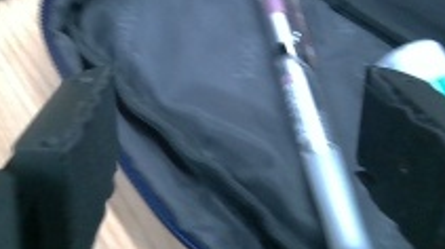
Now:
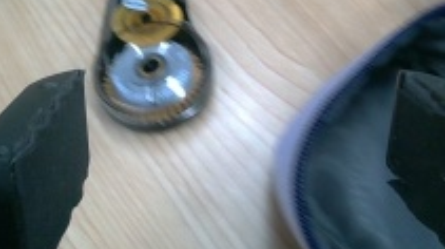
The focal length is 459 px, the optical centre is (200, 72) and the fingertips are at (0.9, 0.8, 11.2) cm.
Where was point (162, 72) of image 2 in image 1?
out of view
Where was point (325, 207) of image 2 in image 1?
[96, 37]
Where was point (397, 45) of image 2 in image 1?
out of view
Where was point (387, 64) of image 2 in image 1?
out of view
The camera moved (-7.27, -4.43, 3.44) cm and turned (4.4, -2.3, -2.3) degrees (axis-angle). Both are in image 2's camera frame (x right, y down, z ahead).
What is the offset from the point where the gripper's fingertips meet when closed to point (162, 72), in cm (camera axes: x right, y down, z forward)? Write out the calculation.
Same point in image 1: out of view, so can't triangulate
Depth ~ 18.5 cm
Right of the camera = (x - centre x) * depth / focal length = (162 - 200) * 18.5 / 459 = -1.5 cm
Down from the camera = (y - centre y) * depth / focal length = (72 - 72) * 18.5 / 459 = 0.0 cm
Offset = (right, down, depth) - fingertips = (-1.5, 0.0, 18.5) - (0.9, 0.8, 11.2) = (-2.4, -0.8, 7.3) cm
Is that point where the fingertips would close? no
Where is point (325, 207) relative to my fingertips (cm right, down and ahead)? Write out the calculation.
Same point in image 1: (96, 37)
Lens distortion: small
Without the rotation = (96, 37) rotated by (-4.4, 2.3, 2.3) degrees = (116, 69)
Shift in x = 116 - 325 = -209 px
Pixels from centre = 116 - 200 = -84 px
Depth = (focal length * move right - pixels from centre * move ahead) / shift = (459 * (-7.27) - (-84) * 3.44) / (-209) = (-3336.93 - (-288.96)) / (-209) = -3047.97 / (-209) = 14.6 cm
Right of the camera = (x - centre x) * depth / focal length = (325 - 200) * 14.6 / 459 = 4.0 cm
Down from the camera = (y - centre y) * depth / focal length = (207 - 72) * 14.6 / 459 = 4.3 cm
Offset = (right, down, depth) - fingertips = (4.0, 4.3, 14.6) - (0.9, 0.8, 11.2) = (3.1, 3.5, 3.4) cm
Is that point where the fingertips would close? no
